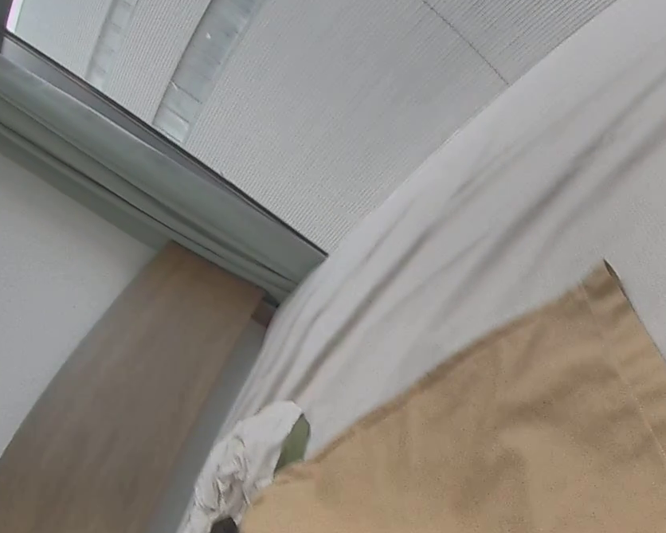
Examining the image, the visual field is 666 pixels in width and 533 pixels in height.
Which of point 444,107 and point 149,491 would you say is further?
point 444,107

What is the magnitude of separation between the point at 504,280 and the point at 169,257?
4.296 feet

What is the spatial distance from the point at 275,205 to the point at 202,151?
0.302 m

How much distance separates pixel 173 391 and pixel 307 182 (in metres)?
0.745

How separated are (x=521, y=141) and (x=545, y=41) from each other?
2.078 feet

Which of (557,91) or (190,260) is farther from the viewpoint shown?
(190,260)

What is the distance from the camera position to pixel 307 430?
0.542 metres

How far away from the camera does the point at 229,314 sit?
140.3cm

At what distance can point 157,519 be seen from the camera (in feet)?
2.916

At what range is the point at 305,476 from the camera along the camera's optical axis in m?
0.438

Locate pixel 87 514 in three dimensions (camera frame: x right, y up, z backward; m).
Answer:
(-0.612, -0.523, -0.812)

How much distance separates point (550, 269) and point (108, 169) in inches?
55.65

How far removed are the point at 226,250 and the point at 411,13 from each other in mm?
900

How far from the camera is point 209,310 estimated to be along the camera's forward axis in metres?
1.380

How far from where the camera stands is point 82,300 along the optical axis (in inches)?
49.50

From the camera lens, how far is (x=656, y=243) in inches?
8.63

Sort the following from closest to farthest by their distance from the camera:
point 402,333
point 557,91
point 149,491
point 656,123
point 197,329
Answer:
1. point 656,123
2. point 402,333
3. point 557,91
4. point 149,491
5. point 197,329

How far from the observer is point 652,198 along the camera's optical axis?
9.79 inches

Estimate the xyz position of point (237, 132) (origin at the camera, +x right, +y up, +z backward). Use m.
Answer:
(-0.308, 0.426, -1.358)

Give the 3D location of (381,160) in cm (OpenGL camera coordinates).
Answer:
(13.8, 31.9, -126.4)

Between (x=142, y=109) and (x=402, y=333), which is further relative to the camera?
(x=142, y=109)

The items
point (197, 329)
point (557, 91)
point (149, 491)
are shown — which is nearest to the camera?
point (557, 91)

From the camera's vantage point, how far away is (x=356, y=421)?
42.2 centimetres
